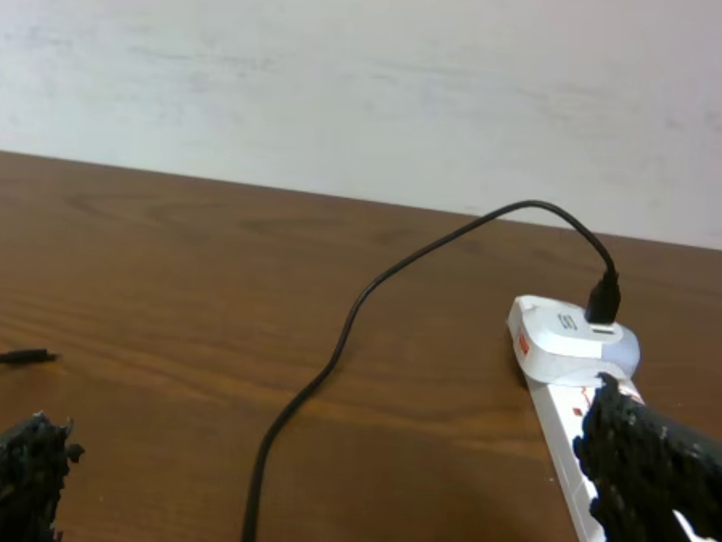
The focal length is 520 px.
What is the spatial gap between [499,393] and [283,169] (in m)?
0.354

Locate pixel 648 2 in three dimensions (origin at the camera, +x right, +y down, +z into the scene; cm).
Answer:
(25.9, -24.4, 49.6)

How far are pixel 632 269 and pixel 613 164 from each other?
11.2cm

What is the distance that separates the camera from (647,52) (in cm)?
51.6

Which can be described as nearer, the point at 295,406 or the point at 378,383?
the point at 295,406

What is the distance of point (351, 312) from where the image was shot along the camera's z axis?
40.9 cm

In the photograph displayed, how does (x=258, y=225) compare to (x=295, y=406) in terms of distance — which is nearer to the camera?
(x=295, y=406)

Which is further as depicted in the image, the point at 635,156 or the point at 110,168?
the point at 110,168

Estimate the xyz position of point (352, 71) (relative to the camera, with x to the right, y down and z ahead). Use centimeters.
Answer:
(-0.9, -20.5, 53.6)

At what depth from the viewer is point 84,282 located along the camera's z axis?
404mm

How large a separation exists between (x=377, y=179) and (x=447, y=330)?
0.777ft

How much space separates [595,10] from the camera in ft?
1.641

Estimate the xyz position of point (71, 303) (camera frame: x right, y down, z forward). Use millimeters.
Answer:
(-222, 25, 379)

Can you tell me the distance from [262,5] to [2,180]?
0.346 m

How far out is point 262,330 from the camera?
1.263ft

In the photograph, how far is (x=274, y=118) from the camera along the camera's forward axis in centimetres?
56.4

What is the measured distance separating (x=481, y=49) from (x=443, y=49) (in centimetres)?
3.7

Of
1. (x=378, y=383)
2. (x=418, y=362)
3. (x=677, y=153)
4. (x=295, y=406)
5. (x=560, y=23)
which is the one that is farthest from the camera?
(x=677, y=153)

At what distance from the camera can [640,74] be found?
52.6 centimetres

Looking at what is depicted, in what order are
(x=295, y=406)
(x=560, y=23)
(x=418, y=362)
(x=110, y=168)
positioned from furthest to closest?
(x=110, y=168) > (x=560, y=23) > (x=418, y=362) > (x=295, y=406)

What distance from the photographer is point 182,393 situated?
32.1 cm

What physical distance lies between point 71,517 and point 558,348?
0.286 meters

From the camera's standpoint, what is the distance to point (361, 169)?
1.927 ft
